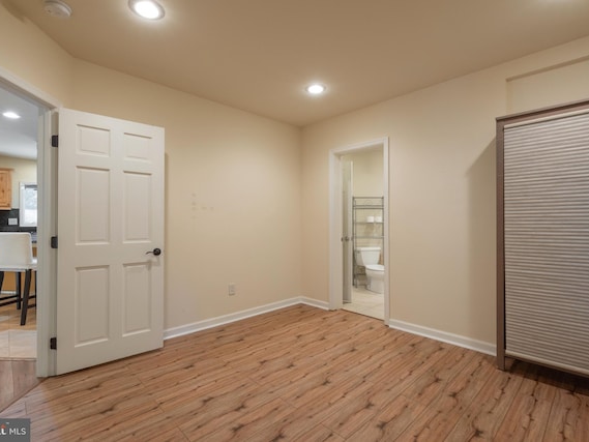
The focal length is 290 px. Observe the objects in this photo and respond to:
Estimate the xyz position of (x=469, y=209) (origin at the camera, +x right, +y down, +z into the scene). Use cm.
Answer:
(165, -11, 278)

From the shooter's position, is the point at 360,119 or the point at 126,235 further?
the point at 360,119

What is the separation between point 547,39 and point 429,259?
2.03 metres

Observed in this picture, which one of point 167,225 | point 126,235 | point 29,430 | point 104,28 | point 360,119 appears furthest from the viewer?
point 360,119

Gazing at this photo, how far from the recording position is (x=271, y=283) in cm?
395

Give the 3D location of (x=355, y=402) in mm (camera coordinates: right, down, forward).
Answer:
(405, 1209, 1946)

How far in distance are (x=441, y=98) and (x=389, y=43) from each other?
101cm

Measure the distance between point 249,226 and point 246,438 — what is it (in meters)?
2.43

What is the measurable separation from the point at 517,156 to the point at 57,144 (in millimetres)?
3578

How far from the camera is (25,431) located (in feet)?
5.32

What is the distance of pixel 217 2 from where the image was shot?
185cm

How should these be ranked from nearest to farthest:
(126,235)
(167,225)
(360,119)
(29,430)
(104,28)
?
(29,430)
(104,28)
(126,235)
(167,225)
(360,119)

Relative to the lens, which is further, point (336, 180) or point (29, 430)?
point (336, 180)

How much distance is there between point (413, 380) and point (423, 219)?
5.15 feet

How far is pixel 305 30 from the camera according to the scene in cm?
213

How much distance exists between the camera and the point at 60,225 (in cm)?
222

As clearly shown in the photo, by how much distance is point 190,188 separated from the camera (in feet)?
10.4

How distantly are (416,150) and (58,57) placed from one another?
334cm

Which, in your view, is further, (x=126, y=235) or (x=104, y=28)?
(x=126, y=235)

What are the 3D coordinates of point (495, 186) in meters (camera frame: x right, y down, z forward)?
(1.78, -0.30, 2.62)

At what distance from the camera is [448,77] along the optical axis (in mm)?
2839

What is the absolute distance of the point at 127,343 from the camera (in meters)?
2.52

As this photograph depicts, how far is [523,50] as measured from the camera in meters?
2.41
